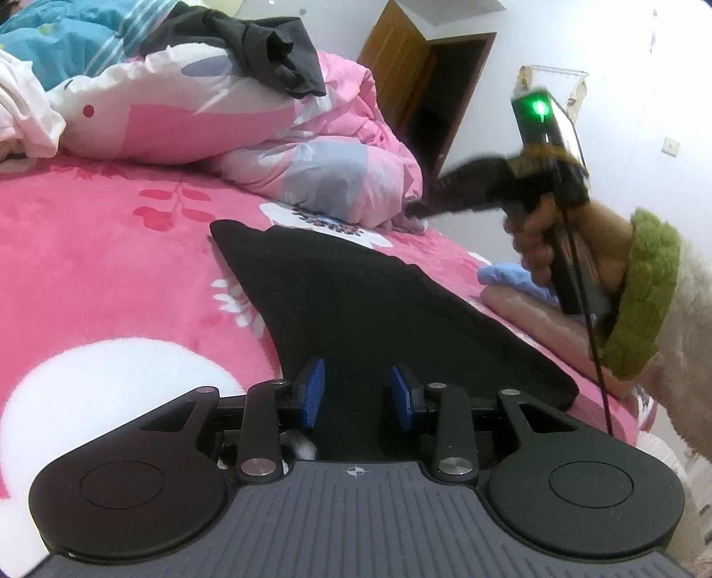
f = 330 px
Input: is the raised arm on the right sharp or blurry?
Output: partly blurred, looks like motion blur
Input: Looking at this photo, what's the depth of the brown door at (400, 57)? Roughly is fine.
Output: The brown door at (400, 57) sits about 82 inches away.
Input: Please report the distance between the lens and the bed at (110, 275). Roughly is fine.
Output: It's roughly 6 inches from the lens.
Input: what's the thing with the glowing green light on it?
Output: a black hand-held gripper device
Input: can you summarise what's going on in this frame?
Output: A gripper is in front of a pink bed with a dark cloth lying across its edge. On the right, a person in a fuzzy sleeve holds up a second device, and bedding is piled at the back. There's an open doorway in the white wall behind.
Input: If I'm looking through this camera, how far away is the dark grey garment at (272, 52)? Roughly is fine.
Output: Maybe 16 inches.
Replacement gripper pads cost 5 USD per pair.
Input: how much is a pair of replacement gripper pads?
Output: A pair of replacement gripper pads costs 5 USD.
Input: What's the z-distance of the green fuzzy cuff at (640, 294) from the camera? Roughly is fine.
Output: Depth: 7 inches.
